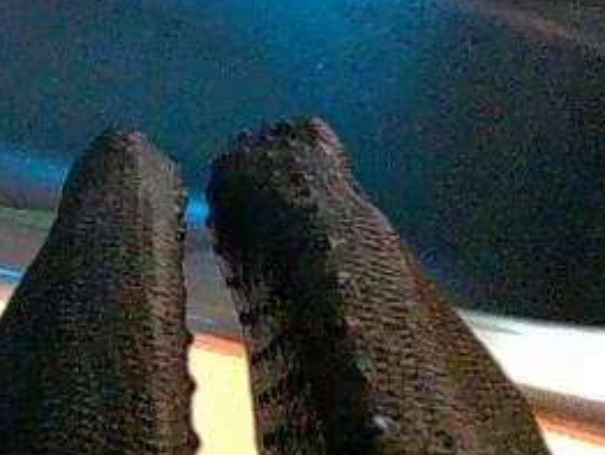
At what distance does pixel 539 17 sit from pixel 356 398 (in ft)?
1.466

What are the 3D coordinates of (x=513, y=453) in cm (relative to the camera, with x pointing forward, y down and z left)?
(6.8, 1.5, -1.3)

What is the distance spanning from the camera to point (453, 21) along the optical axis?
0.494 m

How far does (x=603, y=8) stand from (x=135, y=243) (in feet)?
1.558

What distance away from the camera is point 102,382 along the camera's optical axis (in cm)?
6.4

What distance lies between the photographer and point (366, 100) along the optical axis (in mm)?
514

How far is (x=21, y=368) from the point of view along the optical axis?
6.6 cm

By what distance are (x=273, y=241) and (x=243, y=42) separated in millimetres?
445

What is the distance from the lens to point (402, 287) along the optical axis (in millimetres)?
76

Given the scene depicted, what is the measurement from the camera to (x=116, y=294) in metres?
0.070

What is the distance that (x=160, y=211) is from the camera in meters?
0.083

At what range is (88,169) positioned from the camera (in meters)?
0.089

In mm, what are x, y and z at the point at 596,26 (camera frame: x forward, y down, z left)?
(478, -99, -142)

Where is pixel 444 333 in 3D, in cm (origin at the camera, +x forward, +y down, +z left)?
(7.4, 0.8, -1.0)

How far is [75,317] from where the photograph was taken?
6.8cm
